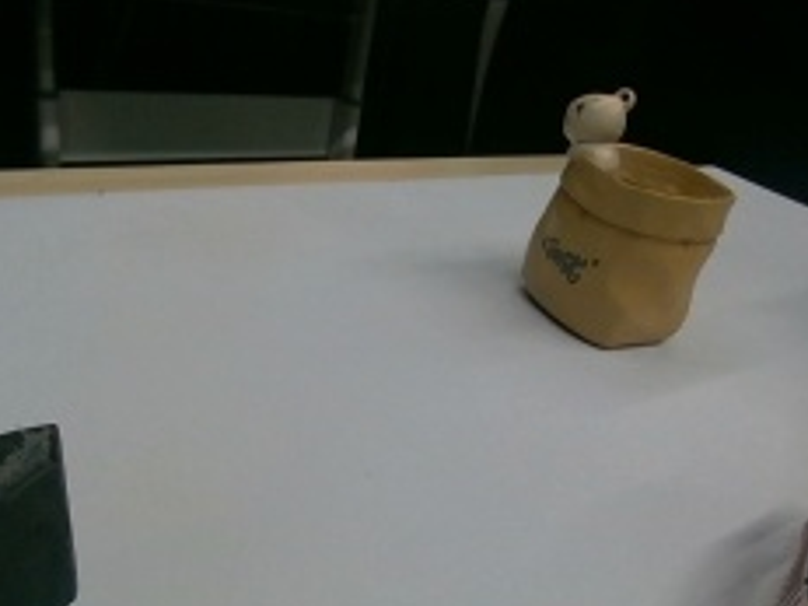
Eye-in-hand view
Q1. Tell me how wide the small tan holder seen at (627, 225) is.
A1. ~7.4cm

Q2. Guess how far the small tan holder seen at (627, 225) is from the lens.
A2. ~33.2cm

